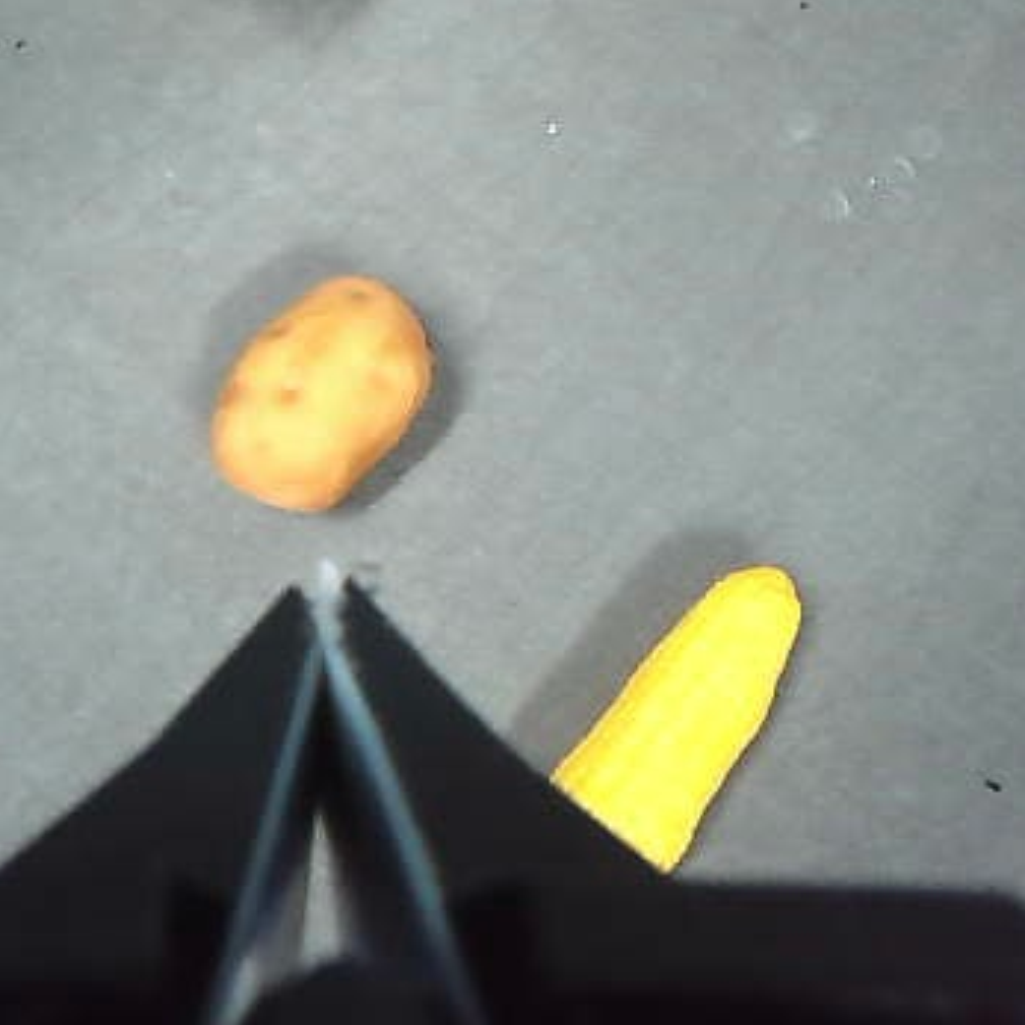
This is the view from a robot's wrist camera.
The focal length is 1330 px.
The orange-brown potato: how long?
=> approx. 9.0 centimeters
From where this photo was taken, how far away is the orange-brown potato?
=> approx. 44.7 centimeters
I'm wondering whether the orange-brown potato is less wide than 8 centimeters. (Y/N)
=> Y
For the log: distance between the yellow corn cob at (683, 716) and the orange-brown potato at (323, 391)?
=> approx. 15.5 centimeters
Estimate how far from the lens the yellow corn cob is.
=> approx. 42.0 centimeters
